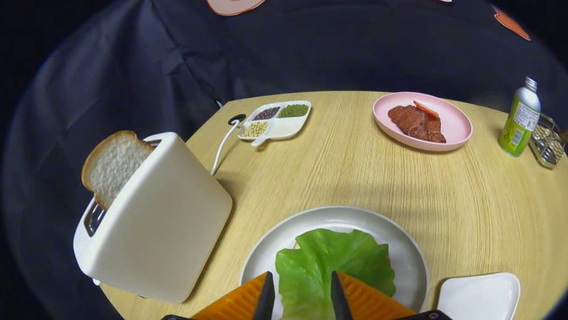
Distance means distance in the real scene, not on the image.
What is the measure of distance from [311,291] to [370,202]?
0.517ft

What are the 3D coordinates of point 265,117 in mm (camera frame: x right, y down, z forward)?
(-48, -123, 507)

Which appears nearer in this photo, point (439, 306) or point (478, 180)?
point (439, 306)

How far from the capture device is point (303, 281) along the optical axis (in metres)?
0.165

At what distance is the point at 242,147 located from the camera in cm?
45.3

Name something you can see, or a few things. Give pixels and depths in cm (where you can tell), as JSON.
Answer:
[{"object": "white toaster", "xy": [158, 227], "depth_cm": 18.1}, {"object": "small glass holder", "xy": [549, 140]}, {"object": "small white tray", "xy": [482, 303]}, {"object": "green bottle", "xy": [521, 119]}, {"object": "wooden table", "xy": [346, 171], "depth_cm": 31.4}, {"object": "pink plate", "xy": [453, 123], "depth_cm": 31.0}]

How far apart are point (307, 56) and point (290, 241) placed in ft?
2.046

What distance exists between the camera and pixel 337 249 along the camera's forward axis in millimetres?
187

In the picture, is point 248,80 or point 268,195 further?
point 248,80

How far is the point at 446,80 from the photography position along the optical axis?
402 mm

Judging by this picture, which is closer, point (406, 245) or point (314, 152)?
point (406, 245)

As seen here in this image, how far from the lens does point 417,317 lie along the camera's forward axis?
1.93 inches

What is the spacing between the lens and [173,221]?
0.202m

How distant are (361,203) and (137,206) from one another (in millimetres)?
271

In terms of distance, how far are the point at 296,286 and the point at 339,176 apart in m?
0.198

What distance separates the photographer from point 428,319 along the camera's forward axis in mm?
45

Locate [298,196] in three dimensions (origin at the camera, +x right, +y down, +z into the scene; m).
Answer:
(0.021, 0.063, 0.302)

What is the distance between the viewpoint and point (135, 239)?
6.02 inches
